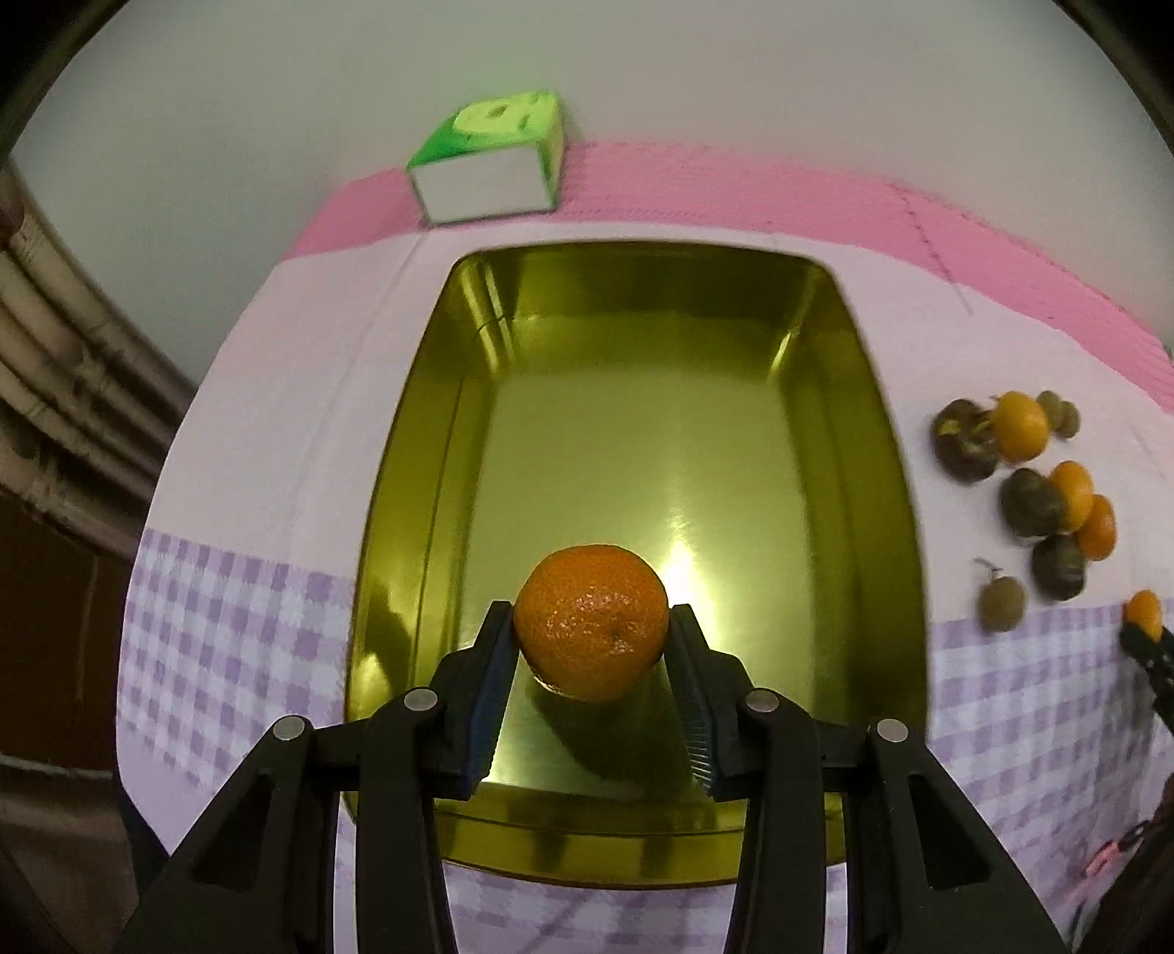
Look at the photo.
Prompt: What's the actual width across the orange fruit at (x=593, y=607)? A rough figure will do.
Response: 0.04 m

